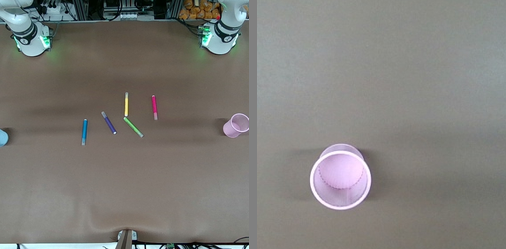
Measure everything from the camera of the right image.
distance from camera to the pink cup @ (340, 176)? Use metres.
Maybe 0.584 metres.
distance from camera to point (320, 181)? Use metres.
Maybe 0.560 metres.
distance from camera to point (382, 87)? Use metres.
Maybe 0.590 metres.
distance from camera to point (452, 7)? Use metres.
Maybe 0.591 metres.
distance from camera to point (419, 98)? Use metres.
Maybe 0.599 metres.
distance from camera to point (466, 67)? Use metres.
Maybe 0.603 metres.
